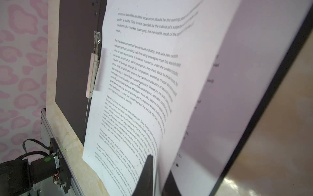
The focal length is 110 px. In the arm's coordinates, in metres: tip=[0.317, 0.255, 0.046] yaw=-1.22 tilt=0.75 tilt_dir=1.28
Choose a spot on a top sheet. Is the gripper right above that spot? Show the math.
Top sheet: at (135, 84)
Where the gripper would land: (171, 146)
Error right in the picture: about -0.053 m
Error up in the picture: about 0.064 m
Picture right, in the arm's axes = (cos(yaw), sin(yaw)) = (cos(-1.22), sin(-1.22)) = (0.344, -0.939)
Picture up, in the arm's axes = (-sin(yaw), cos(yaw)) = (0.939, 0.344)
Move = error right * picture right + error up * picture up = -0.053 * (0.344, -0.939) + 0.064 * (0.939, 0.344) = (0.042, 0.072) m
Goal = tip + move = (0.317, 0.255) + (0.042, 0.072) = (0.359, 0.327) m
Length of the move = sqrt(0.042^2 + 0.072^2) = 0.083 m
Lined up (within 0.02 m)? 0.083 >= 0.02, so no
